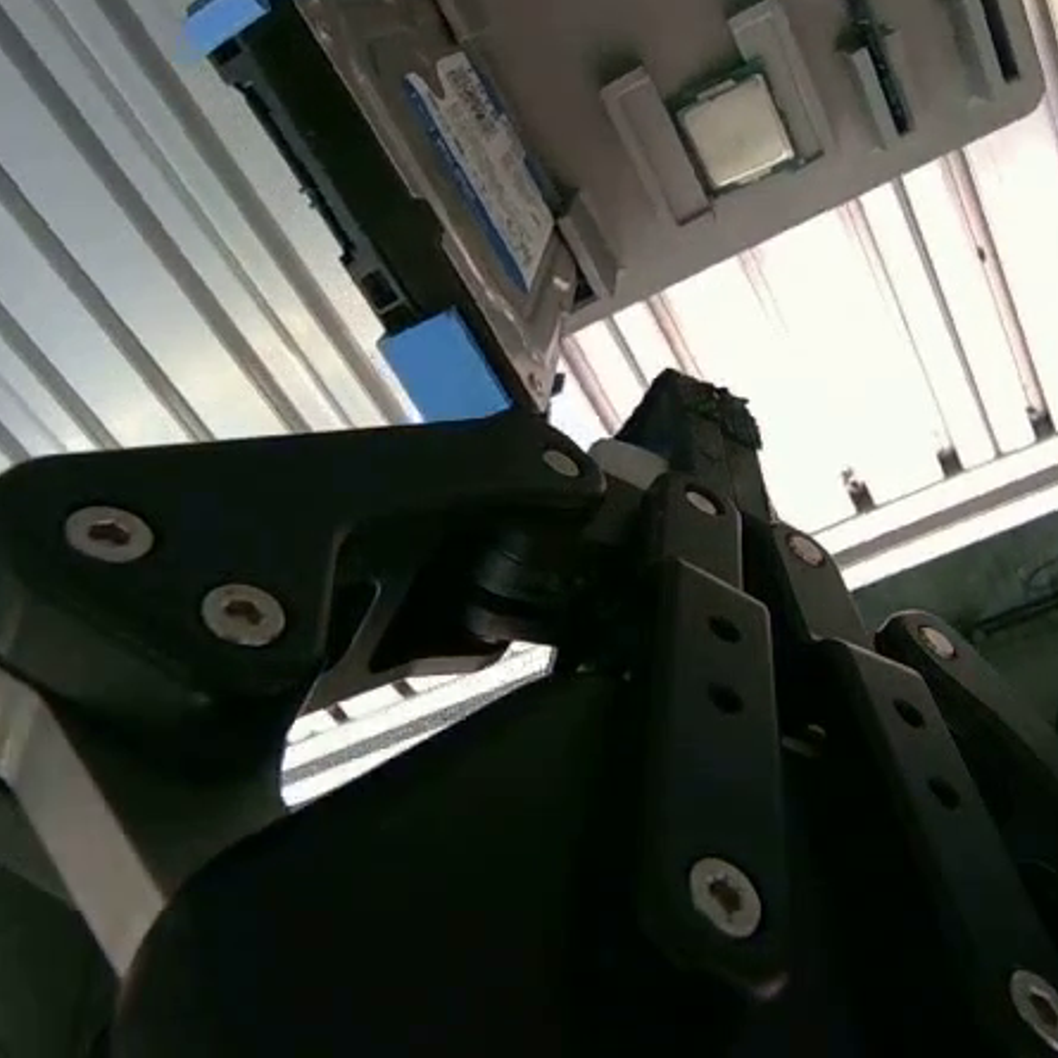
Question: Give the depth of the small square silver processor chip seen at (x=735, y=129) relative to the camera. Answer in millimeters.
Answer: approximately 320 millimeters

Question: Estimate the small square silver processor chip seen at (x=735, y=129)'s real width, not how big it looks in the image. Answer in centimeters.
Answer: approximately 3.2 centimeters

